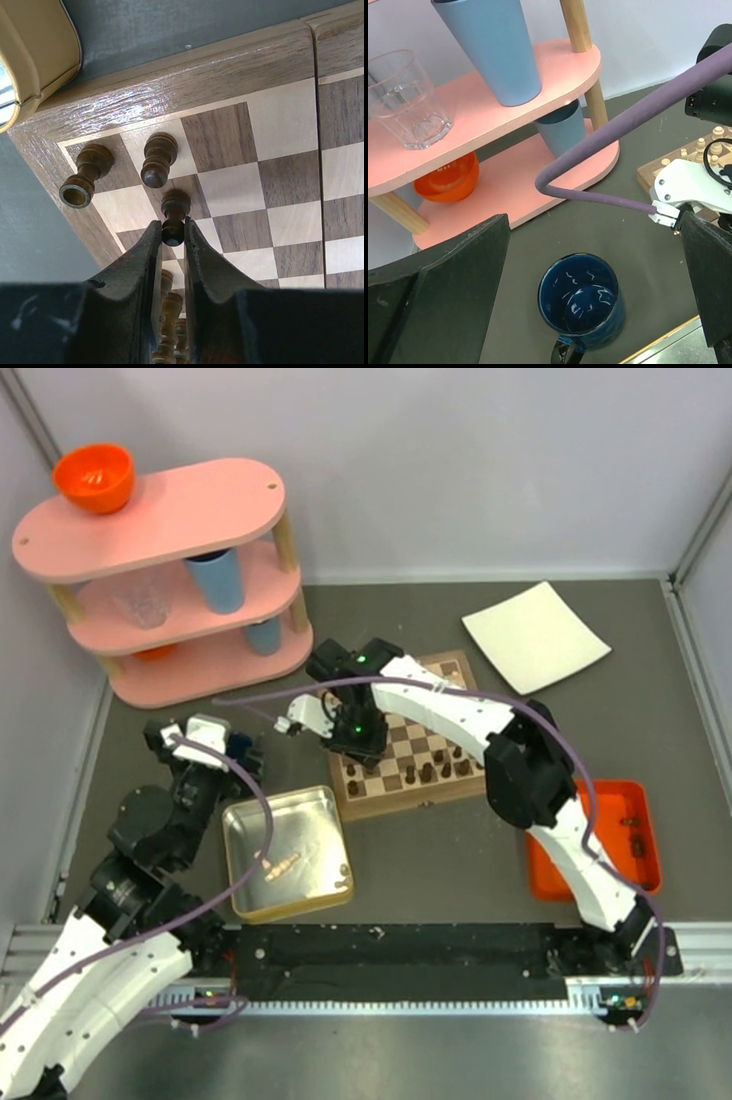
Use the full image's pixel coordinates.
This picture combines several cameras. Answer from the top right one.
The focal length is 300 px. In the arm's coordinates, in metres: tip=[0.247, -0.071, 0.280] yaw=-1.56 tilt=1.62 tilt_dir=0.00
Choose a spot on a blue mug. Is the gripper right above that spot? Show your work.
Blue mug: pixel (579, 299)
Going straight down, the gripper lands at: (643, 353)
Gap right in the picture ≈ -0.073 m
Gap up in the picture ≈ 0.060 m
Picture right, in the arm's axes = (cos(yaw), sin(yaw)) = (cos(-1.56), sin(-1.56)) = (0.011, -1.000)
Picture up, in the arm's axes = (-sin(yaw), cos(yaw)) = (1.000, 0.011)
Move = gap right × picture right + gap up × picture up = -0.073 × (0.011, -1.000) + 0.060 × (1.000, 0.011) = (0.059, 0.074) m
New position = tip + move = (0.247, -0.071) + (0.059, 0.074) = (0.306, 0.003) m
Length of the move = √(0.059² + 0.074²) = 0.095 m
Lined up (within 0.02 m)? 0.095 ≥ 0.02, so no
